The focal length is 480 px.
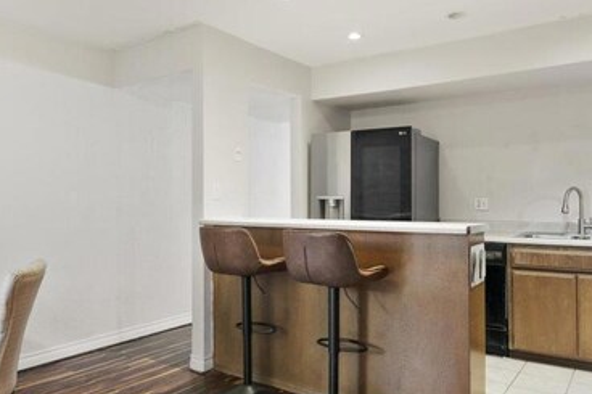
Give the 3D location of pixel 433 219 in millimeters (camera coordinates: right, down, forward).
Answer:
(1288, 219, 4636)

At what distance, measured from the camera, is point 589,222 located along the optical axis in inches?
160

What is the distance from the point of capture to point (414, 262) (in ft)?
8.51

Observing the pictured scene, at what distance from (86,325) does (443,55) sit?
12.0ft

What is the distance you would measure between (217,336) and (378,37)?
2.60m

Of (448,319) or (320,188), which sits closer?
(448,319)

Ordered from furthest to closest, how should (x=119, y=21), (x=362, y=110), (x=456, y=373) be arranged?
(x=362, y=110)
(x=119, y=21)
(x=456, y=373)

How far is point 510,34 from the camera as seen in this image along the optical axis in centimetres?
375

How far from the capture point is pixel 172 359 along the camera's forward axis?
12.1ft

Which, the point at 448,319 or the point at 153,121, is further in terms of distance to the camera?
the point at 153,121

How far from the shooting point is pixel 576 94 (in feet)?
13.7

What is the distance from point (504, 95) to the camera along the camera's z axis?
4473 mm

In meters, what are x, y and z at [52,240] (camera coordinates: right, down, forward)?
(-1.89, 0.34, 3.63)

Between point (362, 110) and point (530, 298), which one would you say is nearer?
point (530, 298)

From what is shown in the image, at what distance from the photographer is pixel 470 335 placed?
8.10 ft

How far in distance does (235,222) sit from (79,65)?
1.95 meters

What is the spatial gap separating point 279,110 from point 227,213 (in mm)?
1763

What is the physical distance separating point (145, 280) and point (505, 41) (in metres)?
3.59

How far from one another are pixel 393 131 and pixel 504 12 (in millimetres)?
1237

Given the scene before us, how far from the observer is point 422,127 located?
486cm

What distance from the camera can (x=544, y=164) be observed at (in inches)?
169

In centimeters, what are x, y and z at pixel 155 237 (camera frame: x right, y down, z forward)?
(-132, 38, 445)

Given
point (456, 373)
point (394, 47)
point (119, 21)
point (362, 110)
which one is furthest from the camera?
point (362, 110)
